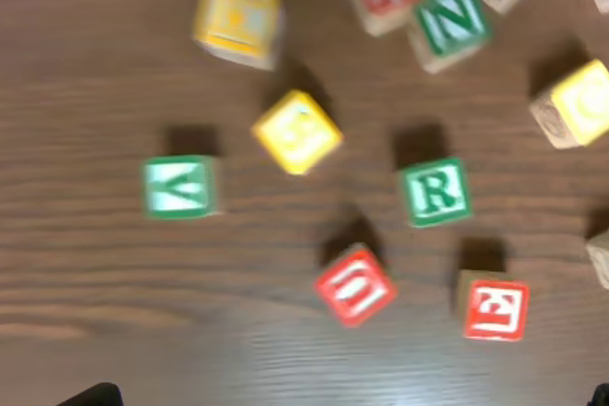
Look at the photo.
> Please work out how wide the yellow-faced cube near (x=297, y=132) is. [m] Tell me briefly.
Around 0.032 m across.
> Please work out how wide the green block near (x=434, y=183) is. [m] Tell me briefly.
Around 0.031 m across.
